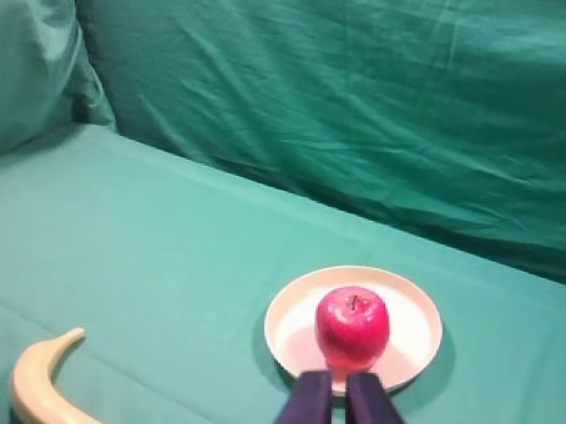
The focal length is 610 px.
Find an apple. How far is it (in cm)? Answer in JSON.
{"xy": [353, 324], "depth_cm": 57.8}
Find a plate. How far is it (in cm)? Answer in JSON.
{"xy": [417, 328], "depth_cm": 66.3}
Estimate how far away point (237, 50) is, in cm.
84.9
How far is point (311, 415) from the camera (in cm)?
9.7
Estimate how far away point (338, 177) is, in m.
0.874
